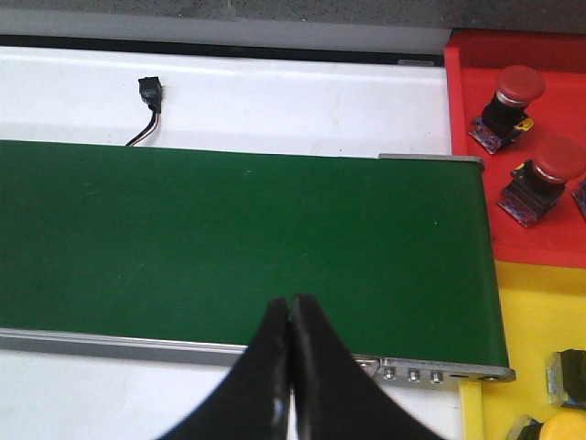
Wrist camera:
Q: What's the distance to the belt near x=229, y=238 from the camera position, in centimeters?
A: 31.6
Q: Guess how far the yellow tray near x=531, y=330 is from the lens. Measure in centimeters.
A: 34.2
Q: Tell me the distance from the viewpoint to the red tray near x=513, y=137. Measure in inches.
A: 15.9
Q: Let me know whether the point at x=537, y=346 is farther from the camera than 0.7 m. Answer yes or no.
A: no
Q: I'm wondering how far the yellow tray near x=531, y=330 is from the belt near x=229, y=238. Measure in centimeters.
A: 23.6
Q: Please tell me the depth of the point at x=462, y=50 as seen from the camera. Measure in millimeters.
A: 455
